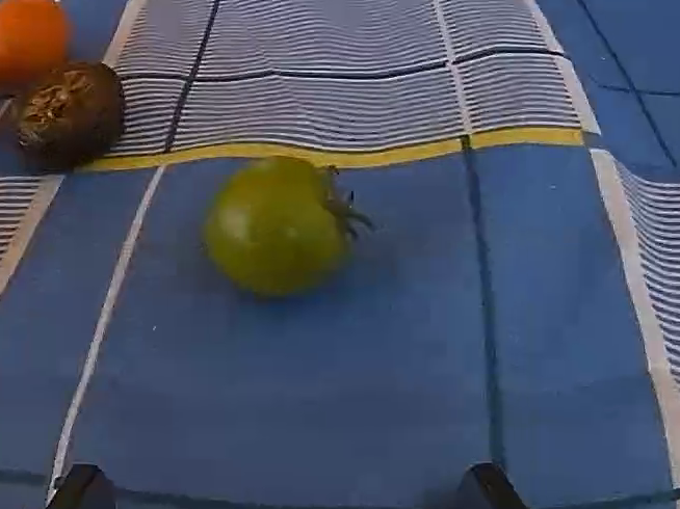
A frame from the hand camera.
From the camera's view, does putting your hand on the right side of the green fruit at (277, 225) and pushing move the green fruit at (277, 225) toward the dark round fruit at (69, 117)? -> yes
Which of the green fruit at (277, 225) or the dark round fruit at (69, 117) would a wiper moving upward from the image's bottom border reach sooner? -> the green fruit
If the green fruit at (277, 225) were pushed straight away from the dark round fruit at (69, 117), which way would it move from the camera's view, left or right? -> right
